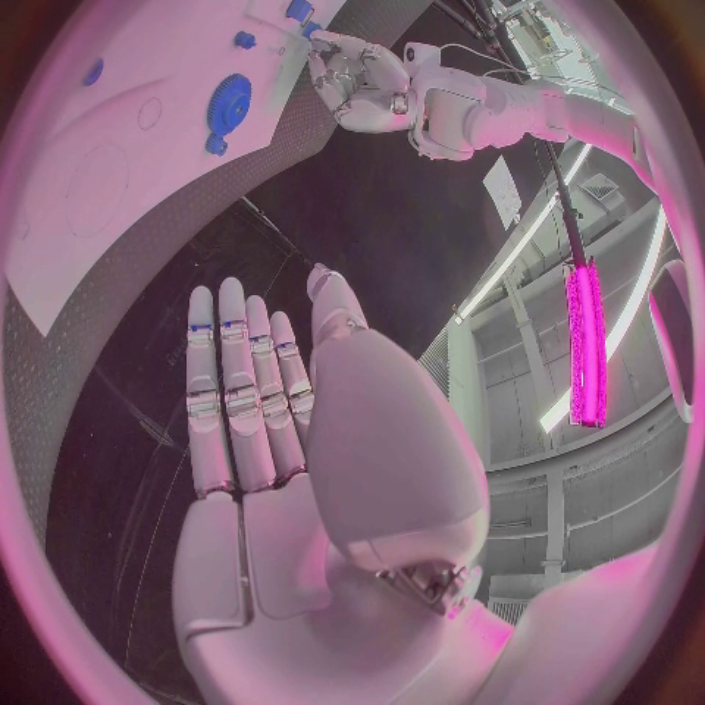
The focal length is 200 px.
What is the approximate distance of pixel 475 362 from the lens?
2824mm

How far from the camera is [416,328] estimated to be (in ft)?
3.838

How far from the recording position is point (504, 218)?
83.9 cm

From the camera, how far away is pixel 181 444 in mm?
523

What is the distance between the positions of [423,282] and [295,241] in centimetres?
72.0

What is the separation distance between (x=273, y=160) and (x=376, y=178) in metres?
0.665

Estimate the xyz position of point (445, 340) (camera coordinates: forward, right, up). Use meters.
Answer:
(2.218, 1.206, 0.115)

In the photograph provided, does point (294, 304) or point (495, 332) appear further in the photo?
point (495, 332)

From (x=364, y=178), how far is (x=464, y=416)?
87.61 inches

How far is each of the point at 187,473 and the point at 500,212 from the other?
178.1cm

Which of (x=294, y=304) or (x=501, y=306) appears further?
(x=501, y=306)

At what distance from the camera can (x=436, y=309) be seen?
43.87 inches

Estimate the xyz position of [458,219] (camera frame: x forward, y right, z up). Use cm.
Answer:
(88.1, 61.3, 57.5)

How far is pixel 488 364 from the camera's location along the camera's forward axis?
2.916 metres

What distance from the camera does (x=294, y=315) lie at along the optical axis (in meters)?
0.891

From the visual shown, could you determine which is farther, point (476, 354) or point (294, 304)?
point (476, 354)

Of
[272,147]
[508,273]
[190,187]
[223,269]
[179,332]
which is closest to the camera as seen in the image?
[190,187]

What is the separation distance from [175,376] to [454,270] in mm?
1378

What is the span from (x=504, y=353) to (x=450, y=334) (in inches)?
54.08

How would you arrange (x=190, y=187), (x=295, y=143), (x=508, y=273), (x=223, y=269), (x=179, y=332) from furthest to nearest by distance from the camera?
(x=508, y=273), (x=223, y=269), (x=179, y=332), (x=295, y=143), (x=190, y=187)

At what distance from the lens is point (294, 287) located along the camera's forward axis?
2.999 ft

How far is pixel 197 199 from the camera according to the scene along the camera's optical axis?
0.649 feet

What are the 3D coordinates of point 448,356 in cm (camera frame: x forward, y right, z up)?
(216.2, 121.5, -4.0)
